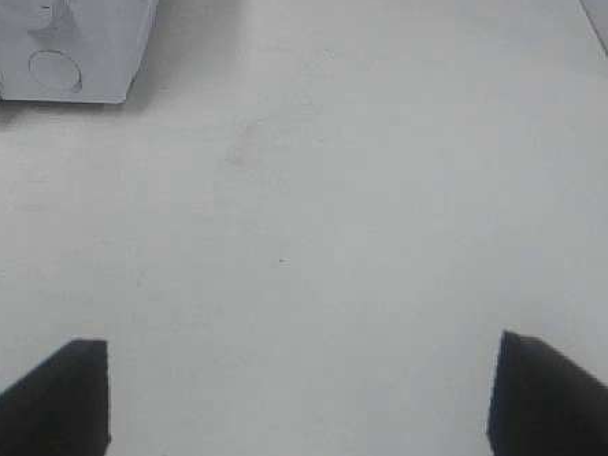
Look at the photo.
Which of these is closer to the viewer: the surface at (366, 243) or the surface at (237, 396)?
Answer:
the surface at (237, 396)
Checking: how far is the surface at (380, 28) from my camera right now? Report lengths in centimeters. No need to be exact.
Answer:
about 63 cm
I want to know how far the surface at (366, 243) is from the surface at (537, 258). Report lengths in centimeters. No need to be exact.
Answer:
about 11 cm
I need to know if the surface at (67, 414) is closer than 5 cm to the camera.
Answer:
no
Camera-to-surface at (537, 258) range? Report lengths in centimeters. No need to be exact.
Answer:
about 46 cm
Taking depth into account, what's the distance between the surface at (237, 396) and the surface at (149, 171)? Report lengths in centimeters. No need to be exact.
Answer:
about 19 cm
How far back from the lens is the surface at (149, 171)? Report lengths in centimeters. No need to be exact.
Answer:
about 50 cm
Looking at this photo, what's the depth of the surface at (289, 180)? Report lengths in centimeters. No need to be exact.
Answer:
about 50 cm
